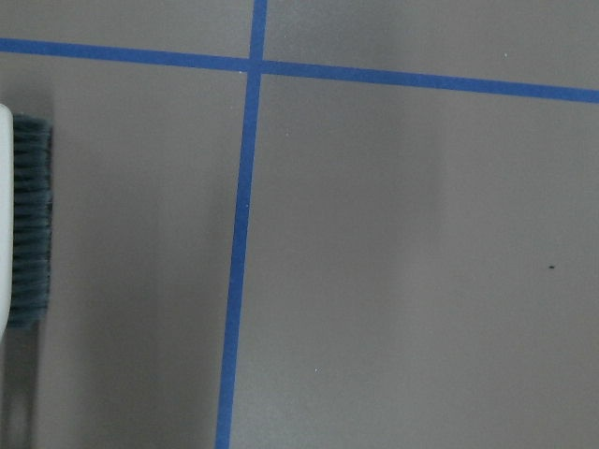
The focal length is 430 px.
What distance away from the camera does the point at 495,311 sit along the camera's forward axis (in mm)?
319

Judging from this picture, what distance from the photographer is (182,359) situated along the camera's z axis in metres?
0.31

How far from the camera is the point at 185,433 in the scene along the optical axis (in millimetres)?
307

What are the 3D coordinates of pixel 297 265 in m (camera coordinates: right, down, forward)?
(-0.003, 0.031, 0.315)

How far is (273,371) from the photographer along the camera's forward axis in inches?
12.24

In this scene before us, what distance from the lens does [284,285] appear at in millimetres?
314

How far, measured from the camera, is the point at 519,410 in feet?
1.04

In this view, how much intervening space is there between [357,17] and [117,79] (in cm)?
18.3

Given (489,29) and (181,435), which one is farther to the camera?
(489,29)

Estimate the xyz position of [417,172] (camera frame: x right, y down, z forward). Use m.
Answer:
(0.087, -0.037, 0.321)

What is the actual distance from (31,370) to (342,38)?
0.33 metres

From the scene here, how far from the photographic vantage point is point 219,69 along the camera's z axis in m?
0.32

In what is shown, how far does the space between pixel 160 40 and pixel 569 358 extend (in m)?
0.38

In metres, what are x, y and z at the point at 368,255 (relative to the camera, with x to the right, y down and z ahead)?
(0.050, 0.024, 0.317)

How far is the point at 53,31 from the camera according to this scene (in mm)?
315

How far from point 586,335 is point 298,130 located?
10.34 inches

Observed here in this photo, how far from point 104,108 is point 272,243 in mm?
157

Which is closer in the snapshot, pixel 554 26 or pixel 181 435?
pixel 181 435

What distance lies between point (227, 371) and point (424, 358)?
0.14 meters

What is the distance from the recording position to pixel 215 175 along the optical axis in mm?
315
